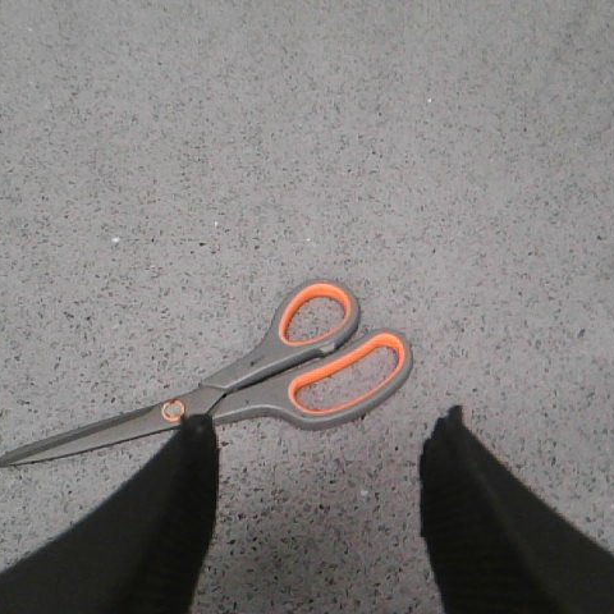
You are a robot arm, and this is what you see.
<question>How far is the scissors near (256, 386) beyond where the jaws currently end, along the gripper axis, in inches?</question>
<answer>6.9 inches in the pointing direction.</answer>
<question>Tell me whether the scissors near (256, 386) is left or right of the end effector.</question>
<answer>Left, judging by the image.</answer>
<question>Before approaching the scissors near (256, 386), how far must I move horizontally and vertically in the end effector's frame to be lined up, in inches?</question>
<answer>Move 1.2 inches left and 3.3 inches down.</answer>
